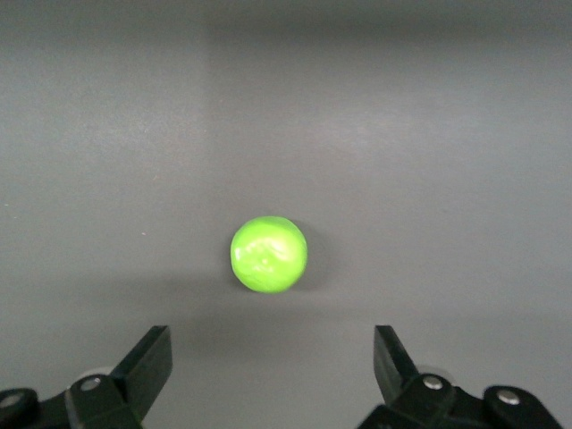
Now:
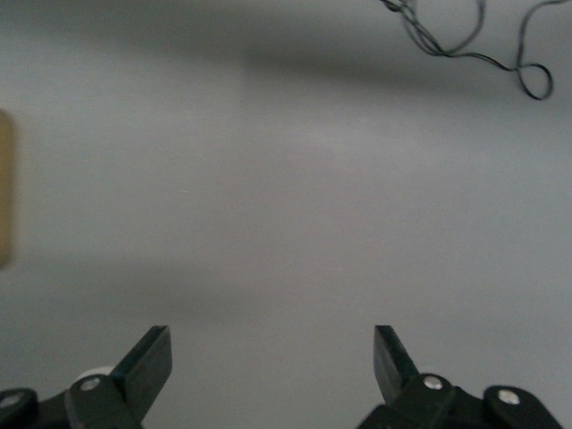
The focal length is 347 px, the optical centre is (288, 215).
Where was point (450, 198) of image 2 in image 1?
[546, 200]
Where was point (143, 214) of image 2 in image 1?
[89, 270]
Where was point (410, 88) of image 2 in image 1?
[460, 39]
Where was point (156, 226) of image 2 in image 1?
[109, 286]
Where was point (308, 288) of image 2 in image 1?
[337, 358]
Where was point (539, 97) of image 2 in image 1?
out of view
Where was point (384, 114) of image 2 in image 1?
[424, 84]
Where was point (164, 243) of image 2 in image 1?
[123, 309]
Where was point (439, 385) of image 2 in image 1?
on the gripper
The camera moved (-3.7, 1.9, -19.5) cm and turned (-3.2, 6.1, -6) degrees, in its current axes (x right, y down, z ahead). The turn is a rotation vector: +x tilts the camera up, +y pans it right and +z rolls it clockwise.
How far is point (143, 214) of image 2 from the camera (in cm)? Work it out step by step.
Match in image 1: (89, 270)
Lens distortion: small
Corrected for the turn = (89, 270) rotated by (3.2, -6.1, 6) degrees = (34, 229)
Parallax in x = 34 - 143 = -109 px
Pixels from centre = 34 - 288 = -254 px
Depth = (focal length * move right - pixels from centre * move ahead) / parallax = (347 * (-3.7) - (-254) * (-19.5)) / (-109) = (-1283.9 - 4953) / (-109) = -6236.9 / (-109) = 57.2 cm
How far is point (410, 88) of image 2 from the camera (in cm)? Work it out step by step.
Match in image 1: (460, 39)
Lens distortion: small
Corrected for the turn = (460, 39) rotated by (3.2, -6.1, 6) degrees = (438, 40)
Parallax in y = 40 - 88 = -48 px
Pixels from centre = 40 - 215 = -175 px
Depth = (focal length * move down - pixels from centre * move ahead) / parallax = (347 * 1.9 - (-175) * (-19.5)) / (-48) = (659.3 - 3412.5) / (-48) = -2753.2 / (-48) = 57.4 cm
